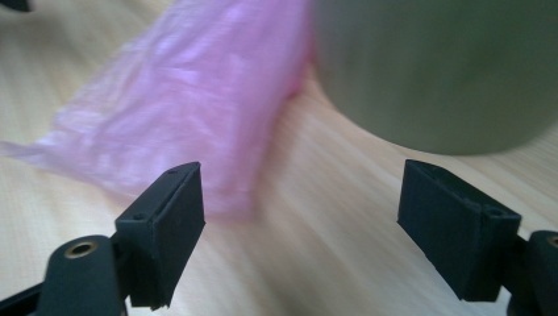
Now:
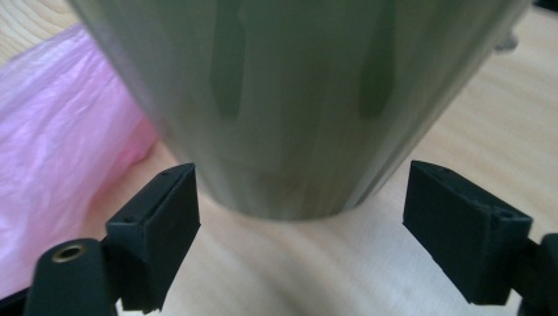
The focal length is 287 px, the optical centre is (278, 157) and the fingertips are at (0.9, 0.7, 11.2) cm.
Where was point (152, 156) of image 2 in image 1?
[303, 94]
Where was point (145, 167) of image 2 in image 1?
[297, 103]
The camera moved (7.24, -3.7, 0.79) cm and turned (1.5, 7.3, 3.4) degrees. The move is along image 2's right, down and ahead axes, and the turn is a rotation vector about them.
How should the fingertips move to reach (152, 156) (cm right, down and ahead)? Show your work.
Same point in image 1: (303, 94)
Lens distortion: small
With the camera's turn undone = (303, 94) rotated by (-1.5, -7.3, -3.4) degrees = (263, 102)
Disparity in x = 263 - 152 = 111 px
Pixels from centre = 263 - 278 = -15 px
Depth = (focal length * move right - pixels from centre * move ahead) / disparity = (287 * 7.24 - (-15) * 0.79) / 111 = (2077.88 - (-11.85)) / 111 = 2089.73 / 111 = 18.8 cm
Right of the camera = (x - centre x) * depth / focal length = (152 - 278) * 18.8 / 287 = -8.3 cm
Down from the camera = (y - centre y) * depth / focal length = (156 - 157) * 18.8 / 287 = -0.1 cm
From the fingertips = (right, down, depth) - fingertips = (-8.3, -0.1, 18.8) - (0.9, 0.7, 11.2) = (-9.2, -0.8, 7.6) cm
Would closing now pinch that exact spot? no
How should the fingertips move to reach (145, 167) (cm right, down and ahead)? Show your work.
Same point in image 1: (297, 103)
Lens distortion: small
With the camera's turn undone = (297, 103) rotated by (-1.5, -7.3, -3.4) degrees = (257, 111)
Disparity in x = 257 - 145 = 112 px
Pixels from centre = 257 - 278 = -21 px
Depth = (focal length * move right - pixels from centre * move ahead) / disparity = (287 * 7.24 - (-21) * 0.79) / 112 = (2077.88 - (-16.59)) / 112 = 2094.47 / 112 = 18.7 cm
Right of the camera = (x - centre x) * depth / focal length = (145 - 278) * 18.7 / 287 = -8.7 cm
Down from the camera = (y - centre y) * depth / focal length = (167 - 157) * 18.7 / 287 = 0.7 cm
From the fingertips = (right, down, depth) - fingertips = (-8.7, 0.7, 18.7) - (0.9, 0.7, 11.2) = (-9.6, 0.0, 7.5) cm
Would closing now pinch that exact spot? no
